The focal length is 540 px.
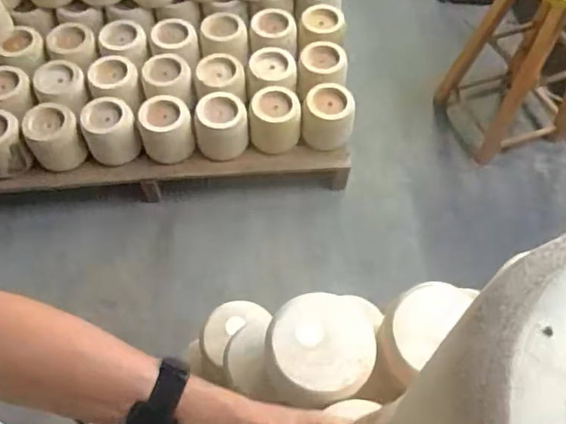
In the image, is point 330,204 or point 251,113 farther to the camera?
point 330,204

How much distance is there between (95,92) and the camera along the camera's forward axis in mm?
1447

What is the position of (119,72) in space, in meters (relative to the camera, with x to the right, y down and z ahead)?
(-0.445, -0.376, 1.486)

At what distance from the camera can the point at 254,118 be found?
4.667ft

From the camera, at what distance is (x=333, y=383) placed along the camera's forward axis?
2.110 feet

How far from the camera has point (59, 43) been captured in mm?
1546

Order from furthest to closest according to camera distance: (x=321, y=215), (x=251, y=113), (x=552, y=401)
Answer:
(x=321, y=215)
(x=251, y=113)
(x=552, y=401)

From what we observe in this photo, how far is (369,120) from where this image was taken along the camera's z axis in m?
1.681

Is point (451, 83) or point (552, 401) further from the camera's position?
point (451, 83)

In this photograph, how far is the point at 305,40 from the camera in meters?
1.572

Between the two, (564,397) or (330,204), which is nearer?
(564,397)

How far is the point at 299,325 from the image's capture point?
2.251 ft

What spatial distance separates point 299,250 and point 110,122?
0.627m

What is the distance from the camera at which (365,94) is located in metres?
1.729

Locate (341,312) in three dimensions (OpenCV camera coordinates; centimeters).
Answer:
(7.6, 13.2, 70.2)

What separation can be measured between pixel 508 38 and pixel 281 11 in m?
0.668

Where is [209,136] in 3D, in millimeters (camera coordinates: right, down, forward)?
(-189, -192, 1401)

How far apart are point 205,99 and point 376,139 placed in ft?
1.736

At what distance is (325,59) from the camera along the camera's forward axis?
1.520 meters

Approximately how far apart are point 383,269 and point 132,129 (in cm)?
78.1

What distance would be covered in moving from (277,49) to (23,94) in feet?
2.267

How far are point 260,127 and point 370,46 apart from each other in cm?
57.9

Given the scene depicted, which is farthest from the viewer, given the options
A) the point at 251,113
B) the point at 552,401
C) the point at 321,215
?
the point at 321,215
